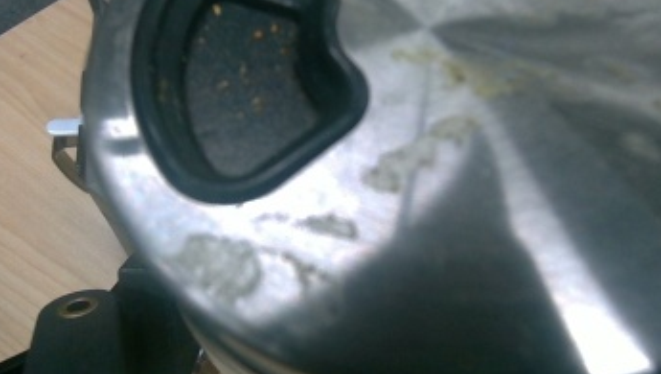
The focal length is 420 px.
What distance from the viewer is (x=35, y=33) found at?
389 millimetres

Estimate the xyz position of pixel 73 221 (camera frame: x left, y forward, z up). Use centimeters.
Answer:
(19.1, 29.9, -2.6)

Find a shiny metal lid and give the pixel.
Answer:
[437, 156]

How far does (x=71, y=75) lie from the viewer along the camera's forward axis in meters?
0.369

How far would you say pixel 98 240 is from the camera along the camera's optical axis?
29.4 centimetres

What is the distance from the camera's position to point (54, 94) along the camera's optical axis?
0.356 meters

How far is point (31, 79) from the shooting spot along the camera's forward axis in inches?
14.18

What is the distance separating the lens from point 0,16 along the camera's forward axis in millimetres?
1082

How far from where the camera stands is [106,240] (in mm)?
295

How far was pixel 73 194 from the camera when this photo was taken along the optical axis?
1.017 feet
